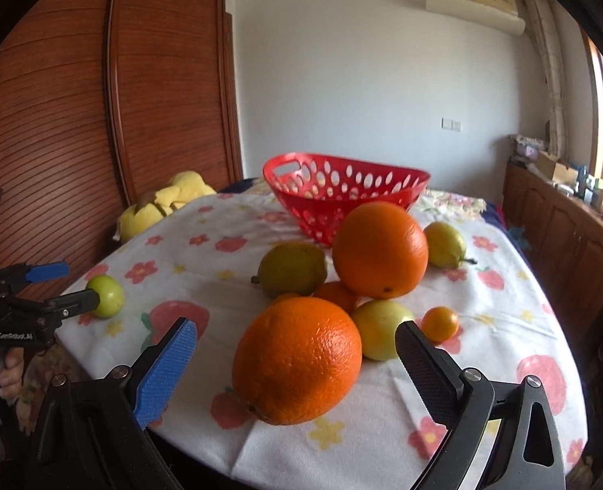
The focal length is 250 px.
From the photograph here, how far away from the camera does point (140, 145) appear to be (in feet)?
2.48

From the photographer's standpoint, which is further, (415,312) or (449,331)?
(415,312)

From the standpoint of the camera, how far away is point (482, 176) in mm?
1700

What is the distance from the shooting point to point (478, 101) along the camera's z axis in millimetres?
1408

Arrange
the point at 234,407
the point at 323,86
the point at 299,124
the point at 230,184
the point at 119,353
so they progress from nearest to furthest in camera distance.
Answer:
the point at 234,407
the point at 119,353
the point at 230,184
the point at 323,86
the point at 299,124

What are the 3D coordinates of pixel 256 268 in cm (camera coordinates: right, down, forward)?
(-5.6, 3.0, 30.9)

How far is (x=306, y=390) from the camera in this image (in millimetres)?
113

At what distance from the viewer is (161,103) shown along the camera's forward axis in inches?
31.18

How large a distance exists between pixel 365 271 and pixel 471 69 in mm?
2259

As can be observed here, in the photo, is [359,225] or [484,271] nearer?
[359,225]

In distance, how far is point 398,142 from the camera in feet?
6.10

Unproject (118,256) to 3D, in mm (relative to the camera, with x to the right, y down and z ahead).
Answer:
(-310, 18, 342)

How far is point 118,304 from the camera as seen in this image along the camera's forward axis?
218 mm

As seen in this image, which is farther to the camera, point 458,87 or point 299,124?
point 299,124

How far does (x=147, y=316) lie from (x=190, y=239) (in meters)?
0.17

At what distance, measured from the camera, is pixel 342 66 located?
1672mm

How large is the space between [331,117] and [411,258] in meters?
2.09

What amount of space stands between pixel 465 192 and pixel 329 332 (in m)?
2.29

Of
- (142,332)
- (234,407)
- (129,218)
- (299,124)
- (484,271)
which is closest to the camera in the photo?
(234,407)

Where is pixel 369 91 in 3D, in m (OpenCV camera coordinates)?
(0.561, -1.259, 1.722)

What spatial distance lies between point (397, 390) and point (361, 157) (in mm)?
2116

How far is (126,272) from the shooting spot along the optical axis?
0.30 meters

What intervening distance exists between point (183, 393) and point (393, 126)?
215.7 cm
